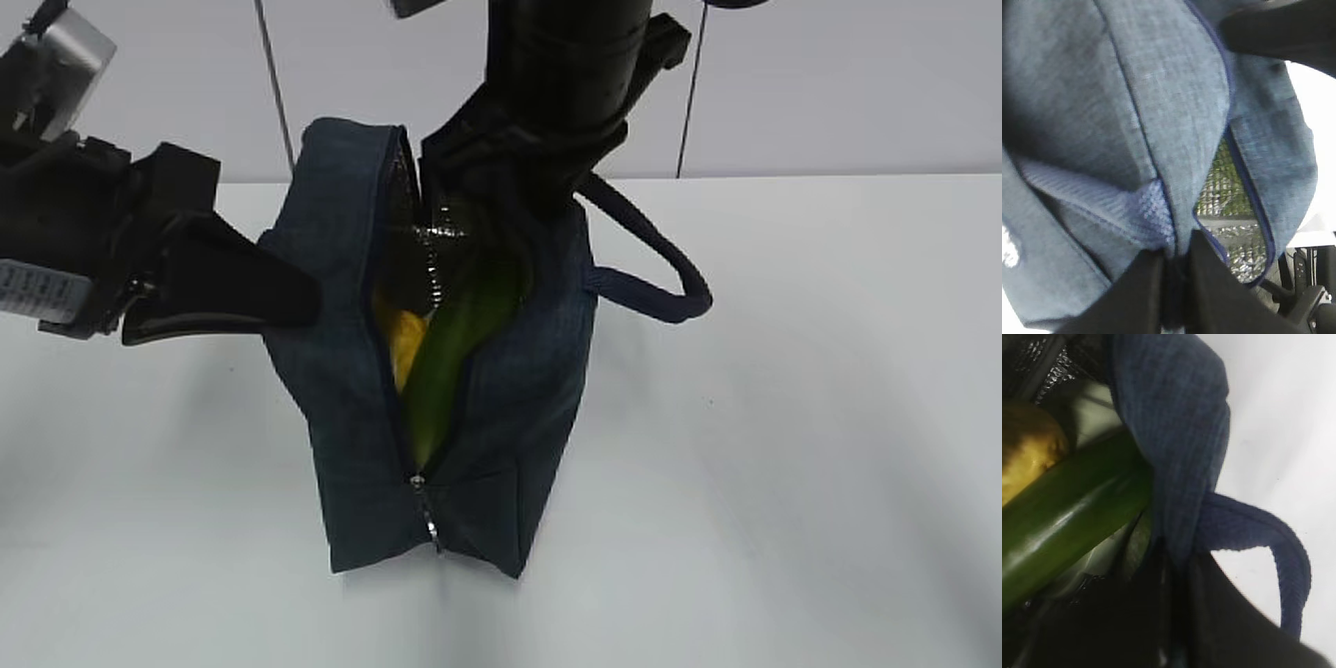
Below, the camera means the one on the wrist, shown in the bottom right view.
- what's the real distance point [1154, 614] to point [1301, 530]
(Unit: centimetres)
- 30.2 centimetres.
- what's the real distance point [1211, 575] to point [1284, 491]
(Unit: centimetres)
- 26.9 centimetres.
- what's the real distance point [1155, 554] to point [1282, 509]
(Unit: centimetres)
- 26.4 centimetres.
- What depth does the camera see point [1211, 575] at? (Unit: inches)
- 3.6 inches.
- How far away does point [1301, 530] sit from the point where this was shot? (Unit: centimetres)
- 34.3 centimetres.
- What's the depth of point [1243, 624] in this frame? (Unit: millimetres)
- 69 millimetres.
